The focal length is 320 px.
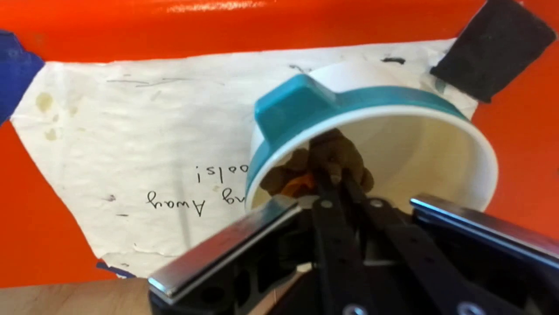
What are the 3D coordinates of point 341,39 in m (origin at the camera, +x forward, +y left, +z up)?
(0.169, -0.032, 0.063)

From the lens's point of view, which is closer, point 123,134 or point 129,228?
point 123,134

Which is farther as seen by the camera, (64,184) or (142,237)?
(142,237)

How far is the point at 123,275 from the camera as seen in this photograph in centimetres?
30.1

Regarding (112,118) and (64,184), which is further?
(64,184)

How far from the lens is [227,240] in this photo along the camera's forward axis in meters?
0.104

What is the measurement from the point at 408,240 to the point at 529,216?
0.255m

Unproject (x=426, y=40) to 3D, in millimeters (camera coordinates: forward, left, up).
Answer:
(172, -78, 64)

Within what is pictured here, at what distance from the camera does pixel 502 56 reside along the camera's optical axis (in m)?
0.179

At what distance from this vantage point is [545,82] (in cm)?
19.3

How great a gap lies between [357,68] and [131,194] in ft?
0.583

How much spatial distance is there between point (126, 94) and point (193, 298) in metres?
0.139

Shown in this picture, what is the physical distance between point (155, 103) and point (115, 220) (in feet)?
0.378

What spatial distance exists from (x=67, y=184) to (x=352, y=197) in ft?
0.648

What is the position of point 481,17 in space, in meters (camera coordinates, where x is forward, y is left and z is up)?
(0.165, -0.103, 0.073)

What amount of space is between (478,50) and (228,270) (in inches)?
6.88

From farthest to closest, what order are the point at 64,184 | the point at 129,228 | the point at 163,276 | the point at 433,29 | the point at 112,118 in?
1. the point at 129,228
2. the point at 64,184
3. the point at 112,118
4. the point at 433,29
5. the point at 163,276

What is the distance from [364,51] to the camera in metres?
0.174

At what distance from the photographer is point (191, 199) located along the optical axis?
240mm

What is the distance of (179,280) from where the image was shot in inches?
3.39

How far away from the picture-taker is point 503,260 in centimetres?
9.9

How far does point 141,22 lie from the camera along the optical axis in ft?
0.520

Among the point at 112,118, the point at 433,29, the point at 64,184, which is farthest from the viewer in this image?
the point at 64,184
